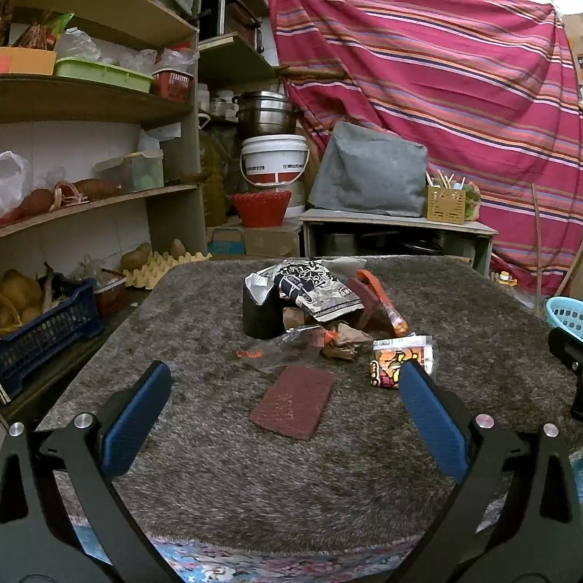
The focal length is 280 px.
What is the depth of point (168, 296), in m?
0.501
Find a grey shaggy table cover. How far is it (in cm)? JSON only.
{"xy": [238, 471], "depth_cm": 18.4}
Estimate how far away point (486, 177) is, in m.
1.040
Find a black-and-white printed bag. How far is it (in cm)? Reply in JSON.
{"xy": [315, 287], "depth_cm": 34.8}
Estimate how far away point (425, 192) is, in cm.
91.5
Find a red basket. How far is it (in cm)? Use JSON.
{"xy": [261, 209], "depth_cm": 97.6}
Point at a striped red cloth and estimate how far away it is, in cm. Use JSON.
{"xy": [462, 99], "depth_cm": 92.0}
